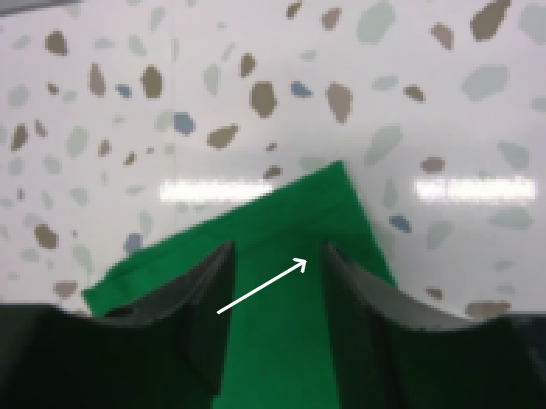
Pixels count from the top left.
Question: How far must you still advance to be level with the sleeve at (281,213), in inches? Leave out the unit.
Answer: 1.3

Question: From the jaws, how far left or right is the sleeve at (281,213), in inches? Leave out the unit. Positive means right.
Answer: 0.1

